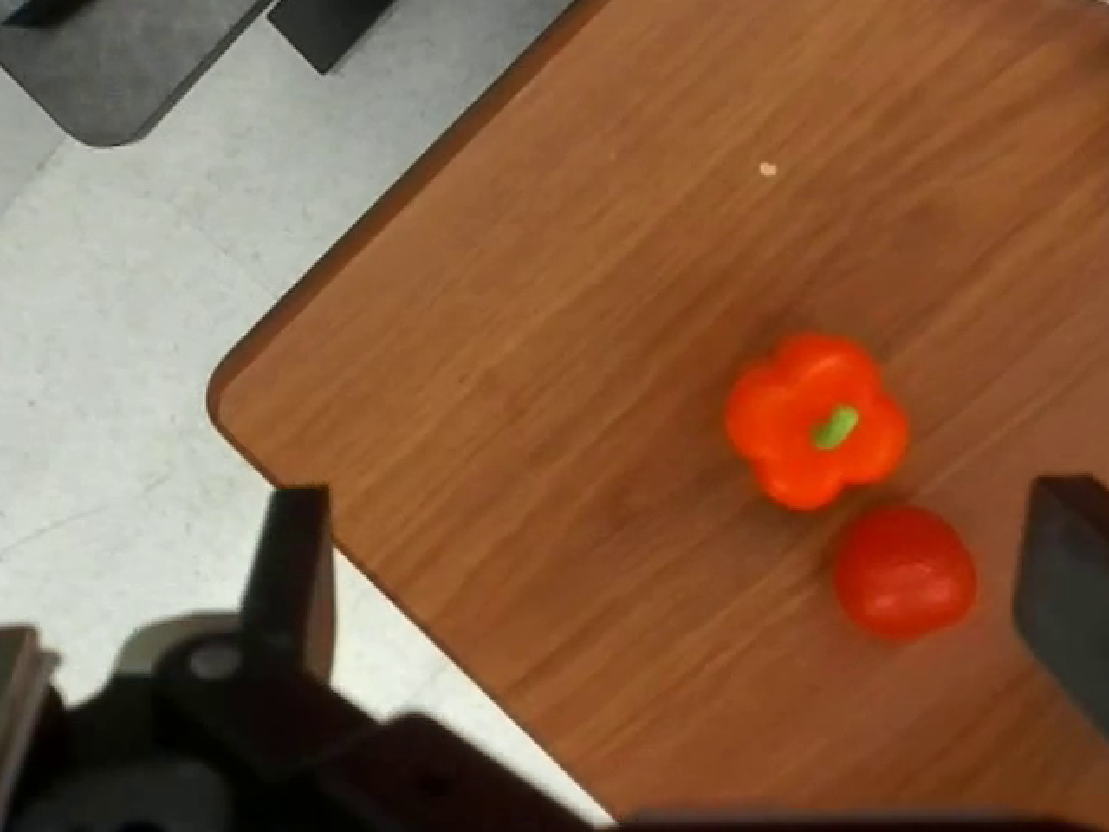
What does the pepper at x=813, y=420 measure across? 1.7 inches wide.
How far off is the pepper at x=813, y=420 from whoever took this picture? It's roughly 13.8 inches from the lens.
